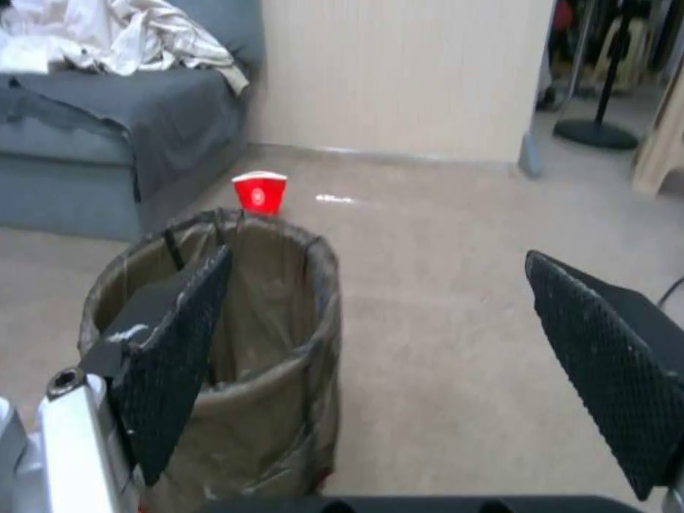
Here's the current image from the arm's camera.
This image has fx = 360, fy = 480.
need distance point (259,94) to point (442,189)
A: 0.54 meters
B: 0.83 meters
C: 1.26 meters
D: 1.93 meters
B: 0.83 meters
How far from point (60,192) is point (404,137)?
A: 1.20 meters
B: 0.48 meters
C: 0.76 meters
A: 1.20 meters
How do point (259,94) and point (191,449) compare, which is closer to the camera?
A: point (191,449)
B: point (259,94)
A: point (191,449)
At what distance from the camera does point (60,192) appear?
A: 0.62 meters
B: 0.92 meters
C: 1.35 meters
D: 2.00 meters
B: 0.92 meters
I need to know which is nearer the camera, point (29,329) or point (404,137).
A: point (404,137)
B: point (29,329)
B: point (29,329)
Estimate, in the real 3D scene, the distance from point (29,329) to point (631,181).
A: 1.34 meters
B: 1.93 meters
B: 1.93 meters
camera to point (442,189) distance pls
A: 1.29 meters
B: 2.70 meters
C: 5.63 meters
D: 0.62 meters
A: 1.29 meters
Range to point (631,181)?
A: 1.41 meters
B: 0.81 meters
A: 1.41 meters
